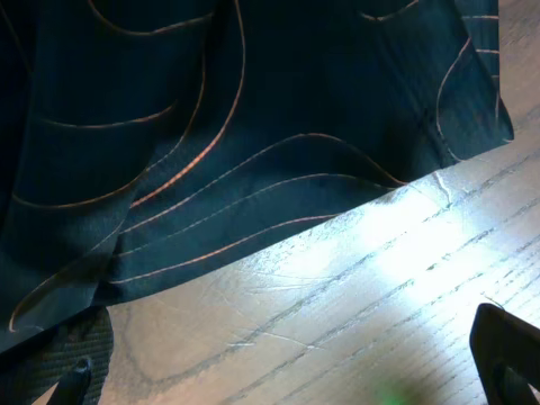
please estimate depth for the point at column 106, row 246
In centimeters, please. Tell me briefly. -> About 9.4 centimeters from the camera.
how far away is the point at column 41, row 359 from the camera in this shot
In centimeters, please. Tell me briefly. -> About 7.2 centimeters from the camera.
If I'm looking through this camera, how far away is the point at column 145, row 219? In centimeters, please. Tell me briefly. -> Close to 10.4 centimeters.
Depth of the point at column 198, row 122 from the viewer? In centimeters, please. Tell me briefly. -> The depth is 9.1 centimeters.
